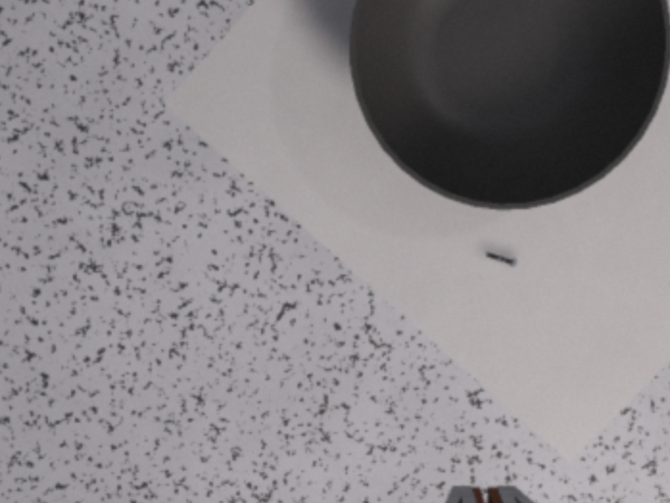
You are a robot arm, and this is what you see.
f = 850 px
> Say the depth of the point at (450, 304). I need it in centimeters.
46.8
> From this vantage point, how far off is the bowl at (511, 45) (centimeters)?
42.9
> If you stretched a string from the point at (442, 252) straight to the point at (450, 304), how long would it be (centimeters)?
3.0
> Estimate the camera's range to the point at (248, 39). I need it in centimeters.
43.3
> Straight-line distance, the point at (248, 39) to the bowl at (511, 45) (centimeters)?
13.6
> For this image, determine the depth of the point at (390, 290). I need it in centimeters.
46.6
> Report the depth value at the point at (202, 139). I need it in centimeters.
44.6
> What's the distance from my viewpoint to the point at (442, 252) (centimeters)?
46.1
